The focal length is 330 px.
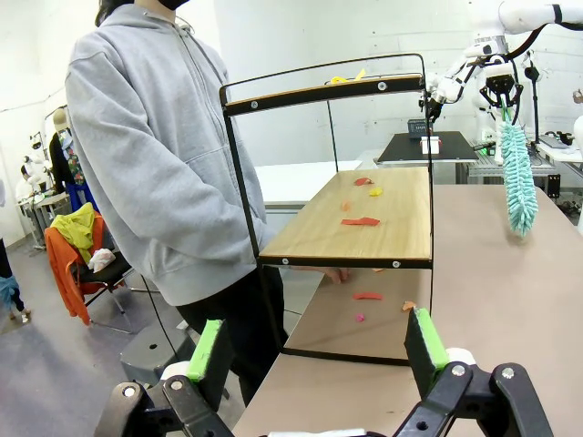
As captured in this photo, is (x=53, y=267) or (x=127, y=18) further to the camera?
(x=53, y=267)

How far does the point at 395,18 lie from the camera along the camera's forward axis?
2.942m

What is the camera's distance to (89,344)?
1.737 metres

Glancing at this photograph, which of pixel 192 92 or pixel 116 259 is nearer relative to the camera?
pixel 192 92

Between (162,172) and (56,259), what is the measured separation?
1909 millimetres

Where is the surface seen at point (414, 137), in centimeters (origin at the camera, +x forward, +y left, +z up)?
(237.3, -93.9, 66.8)

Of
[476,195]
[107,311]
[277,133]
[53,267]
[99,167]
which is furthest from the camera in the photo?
[277,133]

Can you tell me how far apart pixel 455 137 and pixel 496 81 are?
1700 millimetres

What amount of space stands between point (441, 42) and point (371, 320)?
348.2 cm

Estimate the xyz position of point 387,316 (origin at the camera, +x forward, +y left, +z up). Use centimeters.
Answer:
(48.6, -14.8, -14.4)

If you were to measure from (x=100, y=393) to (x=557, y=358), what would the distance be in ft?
6.043

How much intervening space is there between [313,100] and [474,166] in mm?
1872

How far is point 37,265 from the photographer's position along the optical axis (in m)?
3.129

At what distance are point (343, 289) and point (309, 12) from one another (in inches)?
142.05

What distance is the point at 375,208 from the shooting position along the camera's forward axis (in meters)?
0.474

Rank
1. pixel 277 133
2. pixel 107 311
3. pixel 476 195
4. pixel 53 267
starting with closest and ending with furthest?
1. pixel 476 195
2. pixel 53 267
3. pixel 107 311
4. pixel 277 133

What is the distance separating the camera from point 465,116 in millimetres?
2980

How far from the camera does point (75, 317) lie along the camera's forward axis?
2034 millimetres

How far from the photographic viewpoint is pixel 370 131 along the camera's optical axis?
3510 mm

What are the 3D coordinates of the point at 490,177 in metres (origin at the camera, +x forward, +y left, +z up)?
(1.758, -1.213, 0.279)

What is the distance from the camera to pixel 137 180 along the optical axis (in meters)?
0.421

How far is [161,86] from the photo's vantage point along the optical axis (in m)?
0.465

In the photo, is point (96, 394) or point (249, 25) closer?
point (96, 394)
